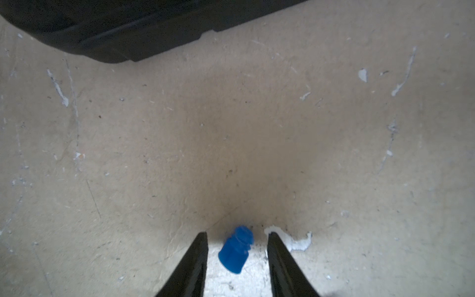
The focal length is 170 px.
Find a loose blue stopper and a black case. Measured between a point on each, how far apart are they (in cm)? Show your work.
Loose blue stopper: pixel (232, 254), depth ~ 9.6 cm
Black case: pixel (129, 31), depth ~ 7.5 cm
Difference across the image ~ 11.6 cm
Depth difference = 9.6 - 7.5 = 2.1 cm
Straight-line distance = sqrt(difference across the image**2 + depth difference**2) = sqrt(11.6**2 + 2.1**2) = 11.8 cm
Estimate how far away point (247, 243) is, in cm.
9.8
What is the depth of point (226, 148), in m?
0.107
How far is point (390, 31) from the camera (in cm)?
10.2
